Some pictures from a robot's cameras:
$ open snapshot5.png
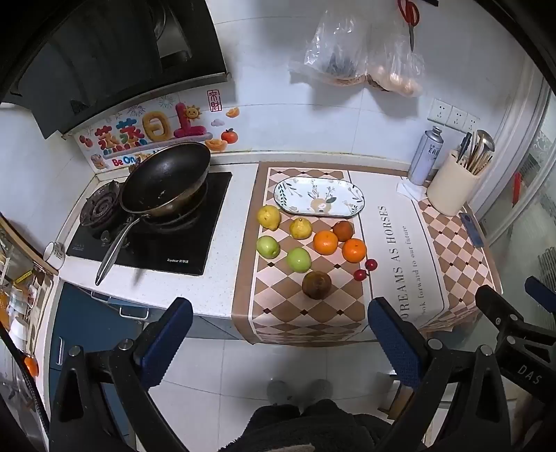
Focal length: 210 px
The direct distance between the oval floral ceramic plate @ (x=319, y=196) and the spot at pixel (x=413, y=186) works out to fifteen inches.
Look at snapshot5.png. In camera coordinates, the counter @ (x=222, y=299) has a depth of nineteen inches.
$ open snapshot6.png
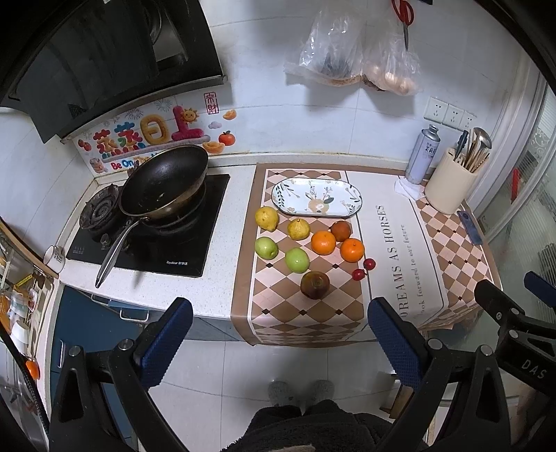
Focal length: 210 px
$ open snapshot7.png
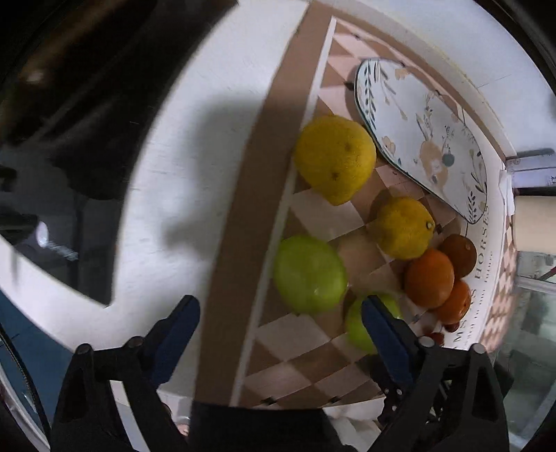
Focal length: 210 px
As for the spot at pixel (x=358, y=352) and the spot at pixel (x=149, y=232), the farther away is the spot at pixel (x=358, y=352).
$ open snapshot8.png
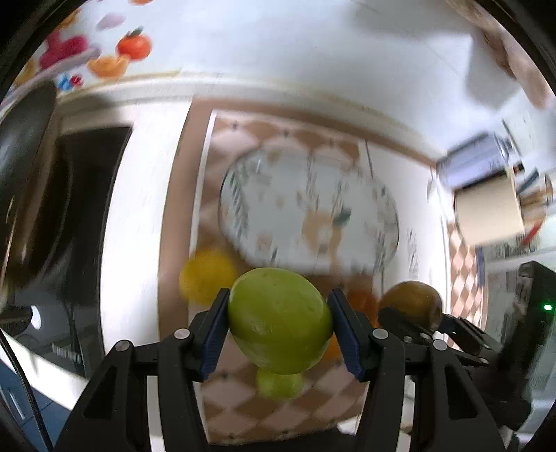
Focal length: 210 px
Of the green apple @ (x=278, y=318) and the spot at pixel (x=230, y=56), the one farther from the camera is the spot at pixel (x=230, y=56).
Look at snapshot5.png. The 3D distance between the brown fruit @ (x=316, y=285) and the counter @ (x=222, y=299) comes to nine inches.
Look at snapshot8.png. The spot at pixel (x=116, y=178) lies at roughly nine inches from the camera.
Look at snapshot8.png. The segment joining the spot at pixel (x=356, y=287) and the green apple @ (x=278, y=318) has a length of ten inches.
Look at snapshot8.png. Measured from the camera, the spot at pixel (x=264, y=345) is three inches away.
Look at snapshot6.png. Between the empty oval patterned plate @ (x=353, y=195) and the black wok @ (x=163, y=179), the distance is twenty-five inches.
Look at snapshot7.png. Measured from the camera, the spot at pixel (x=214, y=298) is seven inches away.
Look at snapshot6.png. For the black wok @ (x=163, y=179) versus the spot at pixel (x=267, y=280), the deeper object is the black wok @ (x=163, y=179).
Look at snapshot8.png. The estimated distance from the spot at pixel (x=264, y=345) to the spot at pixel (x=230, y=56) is twelve inches.
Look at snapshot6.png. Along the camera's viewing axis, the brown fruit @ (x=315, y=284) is seventeen inches out.
